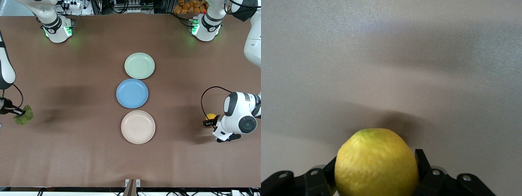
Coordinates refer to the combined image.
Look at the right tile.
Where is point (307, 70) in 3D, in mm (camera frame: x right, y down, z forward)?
(-80, -27, 146)

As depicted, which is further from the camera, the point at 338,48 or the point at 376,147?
the point at 338,48

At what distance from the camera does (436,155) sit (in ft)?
0.556

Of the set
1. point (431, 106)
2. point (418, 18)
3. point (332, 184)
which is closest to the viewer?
point (332, 184)

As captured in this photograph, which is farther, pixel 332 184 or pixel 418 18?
pixel 418 18

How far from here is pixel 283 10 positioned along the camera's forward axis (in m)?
0.129

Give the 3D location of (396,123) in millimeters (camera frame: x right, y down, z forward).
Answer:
(4, 23, 159)

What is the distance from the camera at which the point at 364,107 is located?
6.11 inches

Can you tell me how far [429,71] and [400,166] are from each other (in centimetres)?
8.0

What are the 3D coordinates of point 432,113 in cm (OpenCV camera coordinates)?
(3.8, 1.3, 15.2)

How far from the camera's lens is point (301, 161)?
190 mm

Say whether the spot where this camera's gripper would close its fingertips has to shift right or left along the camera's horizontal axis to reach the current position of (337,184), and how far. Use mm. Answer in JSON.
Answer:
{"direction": "left", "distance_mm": 26}

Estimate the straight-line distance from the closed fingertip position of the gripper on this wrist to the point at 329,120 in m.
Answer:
0.069

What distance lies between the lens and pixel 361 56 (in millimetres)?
137

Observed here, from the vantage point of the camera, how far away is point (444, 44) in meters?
0.128

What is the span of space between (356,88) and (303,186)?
8.5cm

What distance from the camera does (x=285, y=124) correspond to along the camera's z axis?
171 mm

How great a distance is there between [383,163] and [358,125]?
0.070m

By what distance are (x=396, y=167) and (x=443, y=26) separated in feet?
0.360

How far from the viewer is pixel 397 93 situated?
0.481ft

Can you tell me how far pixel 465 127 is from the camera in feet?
0.505

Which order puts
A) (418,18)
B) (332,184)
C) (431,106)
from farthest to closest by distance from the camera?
(431,106), (418,18), (332,184)

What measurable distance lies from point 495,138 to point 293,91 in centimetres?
20.6

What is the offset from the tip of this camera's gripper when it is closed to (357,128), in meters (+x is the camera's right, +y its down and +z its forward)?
(-0.027, -0.032, 0.001)

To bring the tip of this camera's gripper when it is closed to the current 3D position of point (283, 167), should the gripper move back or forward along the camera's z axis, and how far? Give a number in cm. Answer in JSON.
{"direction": "forward", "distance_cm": 3.2}

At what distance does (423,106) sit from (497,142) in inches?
3.29

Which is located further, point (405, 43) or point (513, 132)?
point (513, 132)
